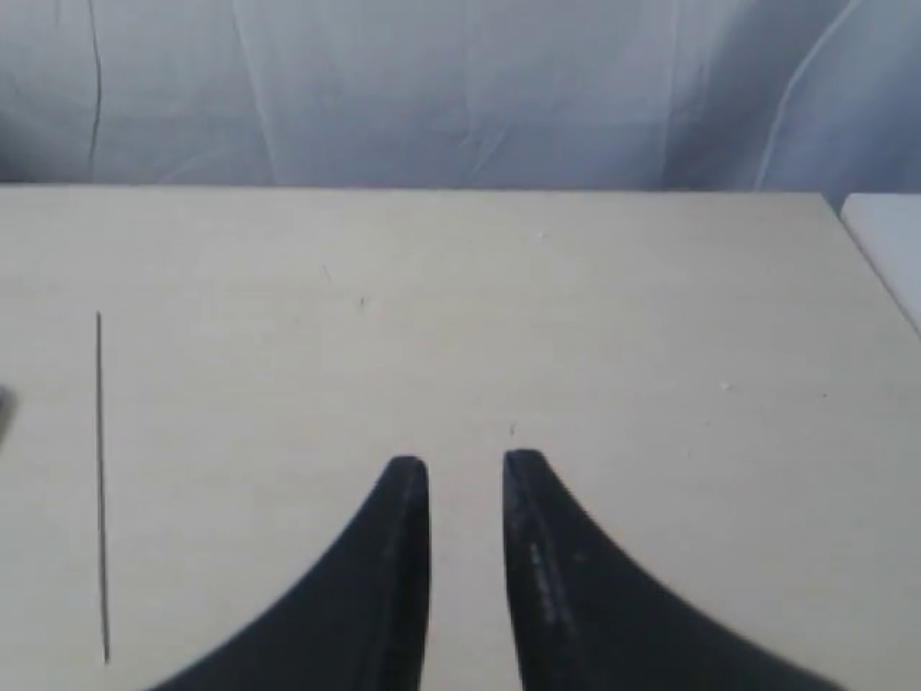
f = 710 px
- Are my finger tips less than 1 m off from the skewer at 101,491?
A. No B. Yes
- B
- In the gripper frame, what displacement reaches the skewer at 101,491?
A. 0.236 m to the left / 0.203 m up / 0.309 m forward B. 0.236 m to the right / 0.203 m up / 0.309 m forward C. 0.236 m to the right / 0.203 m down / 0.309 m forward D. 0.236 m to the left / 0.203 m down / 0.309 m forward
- D
